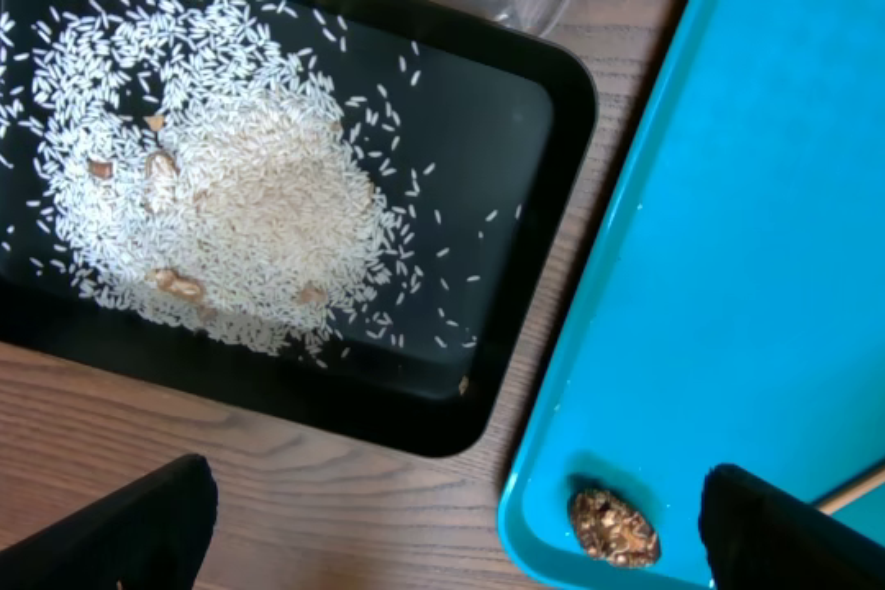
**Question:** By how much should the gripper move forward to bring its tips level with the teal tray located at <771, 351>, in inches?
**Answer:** 6.4 in.

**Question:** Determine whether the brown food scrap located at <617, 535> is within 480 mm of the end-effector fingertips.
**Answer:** Yep.

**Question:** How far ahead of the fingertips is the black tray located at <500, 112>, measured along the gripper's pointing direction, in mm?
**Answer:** 181 mm.

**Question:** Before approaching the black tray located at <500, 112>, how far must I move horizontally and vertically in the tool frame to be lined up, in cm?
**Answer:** 1.9 cm right; 4.1 cm up.

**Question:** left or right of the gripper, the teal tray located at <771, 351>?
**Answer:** Right.

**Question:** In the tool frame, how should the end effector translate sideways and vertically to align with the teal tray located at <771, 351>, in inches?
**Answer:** 6.4 in right; 2.9 in down.

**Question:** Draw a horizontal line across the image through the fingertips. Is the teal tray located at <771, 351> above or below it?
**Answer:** Above.

